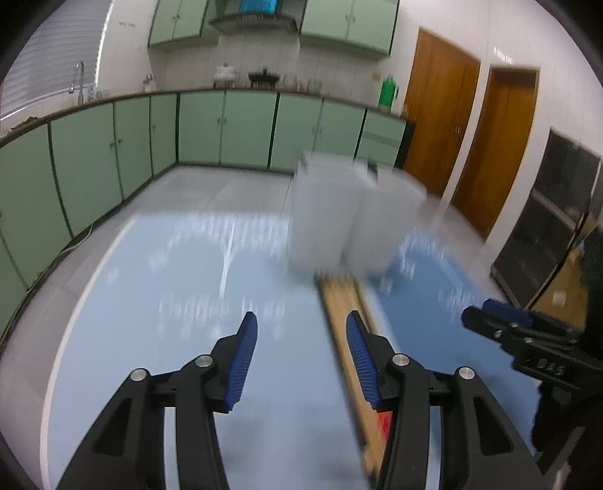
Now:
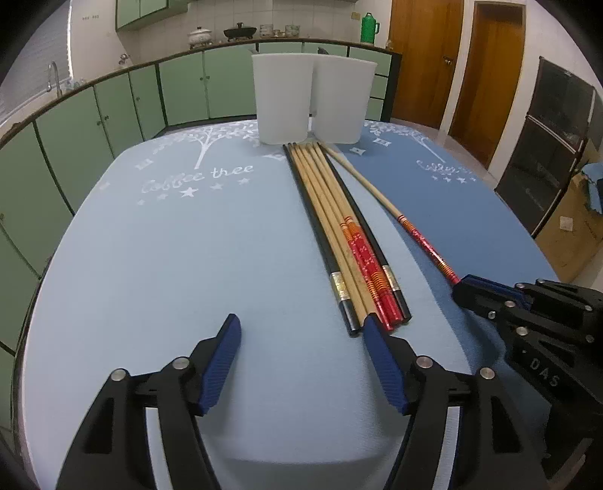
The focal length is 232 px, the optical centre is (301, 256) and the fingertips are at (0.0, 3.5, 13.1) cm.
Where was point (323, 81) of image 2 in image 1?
[367, 212]
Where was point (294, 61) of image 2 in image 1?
[345, 189]
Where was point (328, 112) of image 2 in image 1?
[366, 241]
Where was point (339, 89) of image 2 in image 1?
[382, 222]
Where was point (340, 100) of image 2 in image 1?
[380, 232]
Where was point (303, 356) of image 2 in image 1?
out of view
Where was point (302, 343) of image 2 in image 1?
out of view
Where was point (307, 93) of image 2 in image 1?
[349, 222]
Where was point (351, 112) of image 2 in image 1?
[387, 244]
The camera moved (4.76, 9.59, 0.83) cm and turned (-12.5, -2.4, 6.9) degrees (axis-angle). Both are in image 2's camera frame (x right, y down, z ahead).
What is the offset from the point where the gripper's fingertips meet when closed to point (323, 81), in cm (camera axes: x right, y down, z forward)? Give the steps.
Match in image 1: (367, 212)
Lens distortion: too large to triangulate
Depth ≈ 21.2 cm
Right of the camera ≈ 2.5 cm
Down from the camera ≈ -20.2 cm
From the fingertips = (right, down, depth) - fingertips = (2.5, -20.2, 21.2) - (0.0, 3.5, 13.1) = (2.5, -23.7, 8.1) cm
Between the fingers? no
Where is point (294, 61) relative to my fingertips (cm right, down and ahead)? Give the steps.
Match in image 1: (345, 189)
Lens distortion: too large to triangulate
Depth ≈ 18.4 cm
Right of the camera ≈ -0.7 cm
Down from the camera ≈ -21.1 cm
From the fingertips = (right, down, depth) - fingertips = (-0.7, -21.1, 18.4) - (0.0, 3.5, 13.1) = (-0.7, -24.6, 5.3) cm
Between the fingers? no
